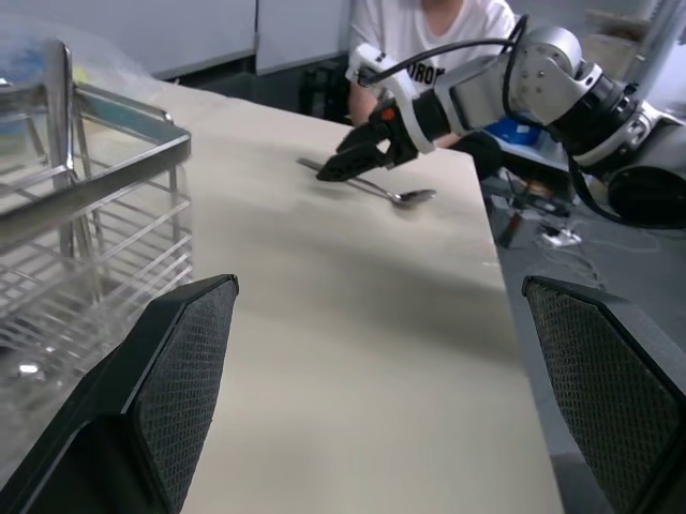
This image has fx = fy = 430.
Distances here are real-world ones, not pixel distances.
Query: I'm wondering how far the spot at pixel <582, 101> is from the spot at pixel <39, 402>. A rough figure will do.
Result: Roughly 402 millimetres.
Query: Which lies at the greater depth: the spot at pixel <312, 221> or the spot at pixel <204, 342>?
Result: The spot at pixel <312, 221>.
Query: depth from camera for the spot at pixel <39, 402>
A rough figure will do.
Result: Roughly 180 millimetres.
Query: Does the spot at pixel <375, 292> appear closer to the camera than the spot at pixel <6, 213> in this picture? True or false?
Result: False.
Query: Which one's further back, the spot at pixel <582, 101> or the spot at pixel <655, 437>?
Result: The spot at pixel <582, 101>.
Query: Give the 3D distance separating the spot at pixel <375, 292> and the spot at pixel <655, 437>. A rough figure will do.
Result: Roughly 289 millimetres.
